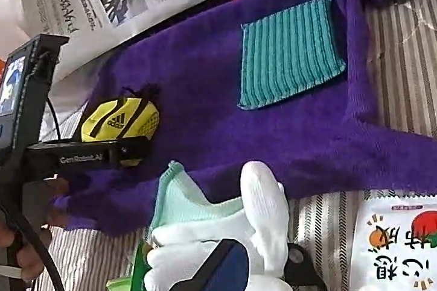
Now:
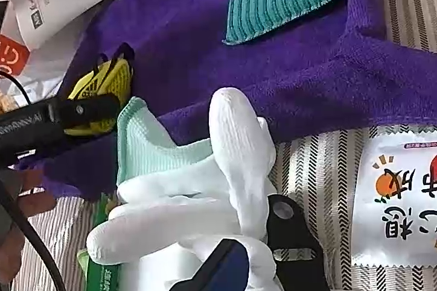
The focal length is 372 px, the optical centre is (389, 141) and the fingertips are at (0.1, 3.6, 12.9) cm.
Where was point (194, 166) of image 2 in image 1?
[224, 219]
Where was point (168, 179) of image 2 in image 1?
[200, 228]
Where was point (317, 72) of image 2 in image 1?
[324, 149]
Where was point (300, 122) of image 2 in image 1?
[308, 184]
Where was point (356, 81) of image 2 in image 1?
[354, 156]
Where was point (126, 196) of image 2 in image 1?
[162, 240]
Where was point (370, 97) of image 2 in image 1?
[365, 168]
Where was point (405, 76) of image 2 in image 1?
[393, 153]
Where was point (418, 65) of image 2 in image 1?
[404, 145]
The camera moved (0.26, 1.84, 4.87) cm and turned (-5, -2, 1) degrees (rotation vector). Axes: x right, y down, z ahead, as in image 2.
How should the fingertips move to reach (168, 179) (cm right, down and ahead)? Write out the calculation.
Match in image 1: (200, 228)
Lens distortion: too large to triangulate
Depth by eye ≈ 15.0 cm
Right of the camera ≈ -10.2 cm
Down from the camera ≈ 1.8 cm
Offset = (right, down, depth) − fingertips = (-10.2, 1.8, 15.0) − (0.1, 3.6, 12.9) = (-10.3, -1.8, 2.1) cm
Between the fingers? no
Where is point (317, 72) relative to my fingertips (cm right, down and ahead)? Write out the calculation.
Match in image 1: (324, 149)
Lens distortion: small
Corrected for the turn = (324, 149) rotated by (5, 2, -1) degrees = (337, 118)
Shift in y = 118 − 72 = 46 px
Pixels from centre = 118 − 141 = -23 px
Depth = (focal length × move down − pixels from centre × move ahead) / shift = (372 × 1.84 − (-23) × 4.87) / 46 = (684.48 − (-112.01)) / 46 = 796.49 / 46 = 17.3 cm
Right of the camera = (x − centre x) × depth / focal length = (317 − 389) × 17.3 / 372 = -3.3 cm
Down from the camera = (y − centre y) × depth / focal length = (72 − 141) × 17.3 / 372 = -3.2 cm
Offset = (right, down, depth) − fingertips = (-3.3, -3.2, 17.3) − (0.1, 3.6, 12.9) = (-3.4, -6.8, 4.4) cm
Between the fingers? no
